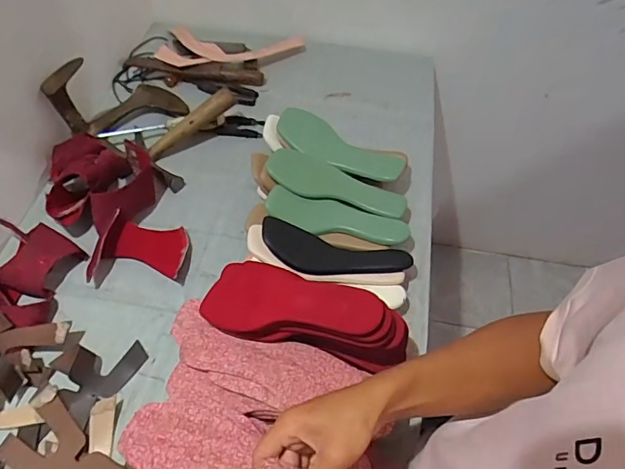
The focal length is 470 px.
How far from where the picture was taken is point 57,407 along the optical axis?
603mm

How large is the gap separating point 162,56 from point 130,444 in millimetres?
819

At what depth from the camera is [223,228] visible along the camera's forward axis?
0.786 metres

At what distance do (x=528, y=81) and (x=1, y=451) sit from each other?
1.437m

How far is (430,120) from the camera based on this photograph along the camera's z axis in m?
0.994

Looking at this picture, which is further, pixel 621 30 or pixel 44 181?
pixel 621 30

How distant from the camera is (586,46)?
1254 millimetres

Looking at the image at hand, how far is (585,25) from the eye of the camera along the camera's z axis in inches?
47.19

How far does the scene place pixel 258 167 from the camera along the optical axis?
0.806 metres

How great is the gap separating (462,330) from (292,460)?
1.221 m

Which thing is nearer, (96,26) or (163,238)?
(163,238)

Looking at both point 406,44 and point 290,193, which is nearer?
point 290,193

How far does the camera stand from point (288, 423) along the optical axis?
1.330 feet

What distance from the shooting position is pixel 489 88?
1.326m

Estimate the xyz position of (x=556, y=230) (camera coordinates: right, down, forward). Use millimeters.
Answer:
(901, -15, 1727)

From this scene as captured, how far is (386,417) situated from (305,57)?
917 mm

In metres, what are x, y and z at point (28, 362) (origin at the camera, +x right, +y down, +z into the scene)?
(-0.387, 0.174, 0.630)

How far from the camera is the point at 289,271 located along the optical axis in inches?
26.64

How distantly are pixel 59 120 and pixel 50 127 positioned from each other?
0.020 metres

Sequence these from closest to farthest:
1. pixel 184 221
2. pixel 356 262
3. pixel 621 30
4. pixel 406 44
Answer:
pixel 356 262
pixel 184 221
pixel 406 44
pixel 621 30

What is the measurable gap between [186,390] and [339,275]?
26.3cm

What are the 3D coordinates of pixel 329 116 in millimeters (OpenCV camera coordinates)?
(39, -264, 1044)

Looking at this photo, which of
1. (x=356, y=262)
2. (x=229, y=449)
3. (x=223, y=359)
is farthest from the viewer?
(x=356, y=262)
